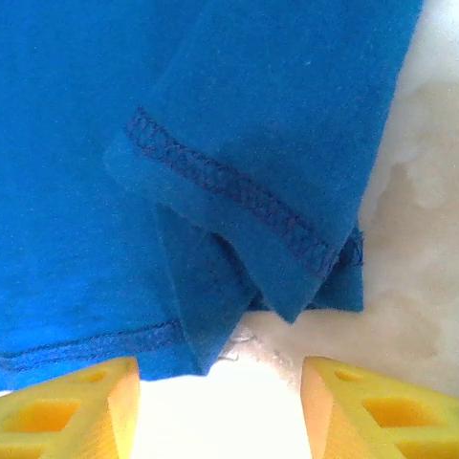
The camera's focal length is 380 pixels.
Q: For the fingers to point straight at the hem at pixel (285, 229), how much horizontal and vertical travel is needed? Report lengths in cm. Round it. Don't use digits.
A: right one centimetre / up four centimetres
